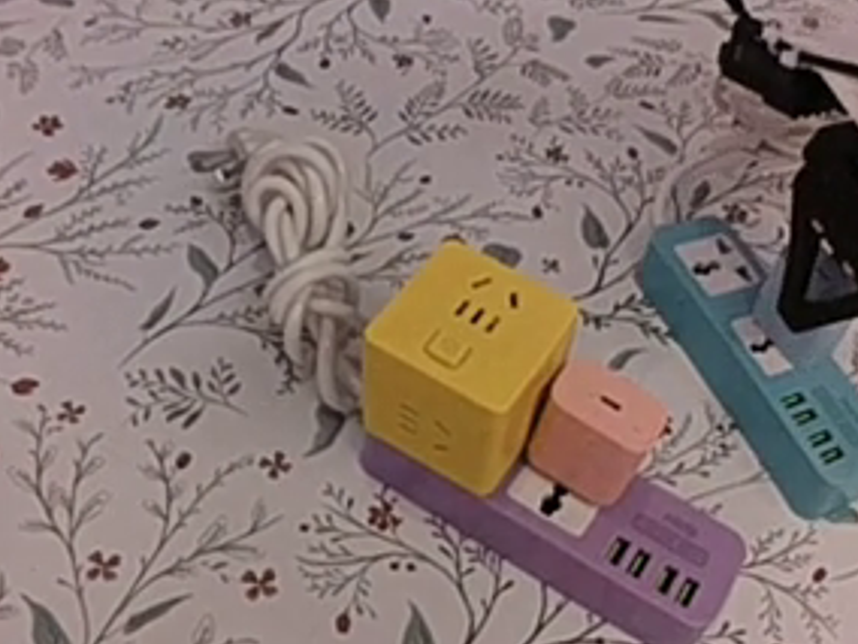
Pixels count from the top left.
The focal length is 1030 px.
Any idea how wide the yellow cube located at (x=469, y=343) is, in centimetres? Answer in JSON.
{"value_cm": 6.5}
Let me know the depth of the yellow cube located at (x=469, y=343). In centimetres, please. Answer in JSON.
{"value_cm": 35.8}
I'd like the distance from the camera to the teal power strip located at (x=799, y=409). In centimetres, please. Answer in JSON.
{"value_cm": 44.0}
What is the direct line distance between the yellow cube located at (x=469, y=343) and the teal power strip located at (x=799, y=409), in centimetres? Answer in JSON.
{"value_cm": 17.6}
